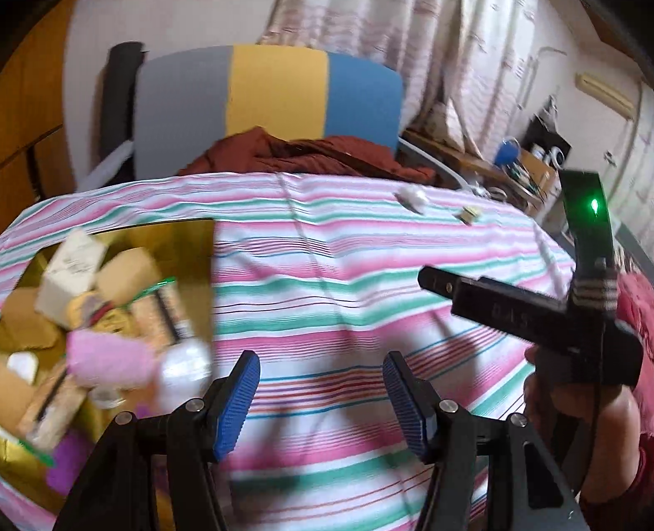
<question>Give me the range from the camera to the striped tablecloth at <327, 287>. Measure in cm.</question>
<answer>26.4 centimeters</answer>
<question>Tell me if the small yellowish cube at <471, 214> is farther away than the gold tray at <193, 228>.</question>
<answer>yes</answer>
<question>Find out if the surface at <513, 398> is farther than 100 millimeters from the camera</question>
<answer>yes</answer>
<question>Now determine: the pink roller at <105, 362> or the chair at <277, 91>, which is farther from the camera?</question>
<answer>the chair</answer>
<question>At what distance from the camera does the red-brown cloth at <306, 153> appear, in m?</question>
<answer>0.610 meters</answer>
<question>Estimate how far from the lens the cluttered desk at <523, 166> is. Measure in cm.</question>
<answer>162.7 centimeters</answer>
